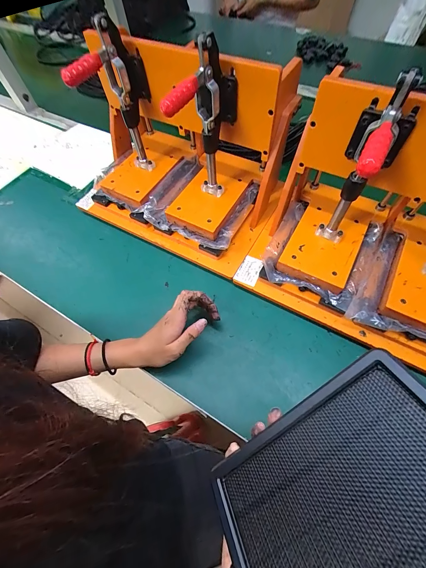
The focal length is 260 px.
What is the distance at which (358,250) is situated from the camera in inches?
16.08

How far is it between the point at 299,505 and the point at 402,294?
1.039 ft

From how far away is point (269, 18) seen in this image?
3.350ft

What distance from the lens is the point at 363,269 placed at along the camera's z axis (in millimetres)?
407

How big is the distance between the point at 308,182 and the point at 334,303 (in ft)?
0.74

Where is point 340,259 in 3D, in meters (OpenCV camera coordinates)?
(0.197, -0.038, 0.399)

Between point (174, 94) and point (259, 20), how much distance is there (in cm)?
112.3

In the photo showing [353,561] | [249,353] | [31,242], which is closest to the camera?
[353,561]

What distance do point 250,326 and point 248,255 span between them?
0.13 meters

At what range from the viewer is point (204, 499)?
0.47m

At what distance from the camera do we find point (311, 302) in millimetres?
410

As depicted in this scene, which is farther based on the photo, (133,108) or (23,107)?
(23,107)

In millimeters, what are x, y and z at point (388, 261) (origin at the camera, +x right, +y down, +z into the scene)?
(280, -36, 413)

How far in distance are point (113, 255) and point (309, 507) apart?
484 mm

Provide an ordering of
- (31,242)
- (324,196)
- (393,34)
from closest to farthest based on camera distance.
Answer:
(324,196)
(31,242)
(393,34)

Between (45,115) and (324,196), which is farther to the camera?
(45,115)

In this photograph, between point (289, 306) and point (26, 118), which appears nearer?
point (289, 306)

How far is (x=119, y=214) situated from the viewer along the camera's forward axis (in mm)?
528

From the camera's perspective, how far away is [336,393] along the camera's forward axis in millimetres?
178

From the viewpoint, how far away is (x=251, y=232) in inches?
19.30

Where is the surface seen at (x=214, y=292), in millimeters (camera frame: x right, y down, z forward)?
(3, 15, 459)

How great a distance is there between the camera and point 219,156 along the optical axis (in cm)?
53.2

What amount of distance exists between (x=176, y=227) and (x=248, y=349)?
248mm
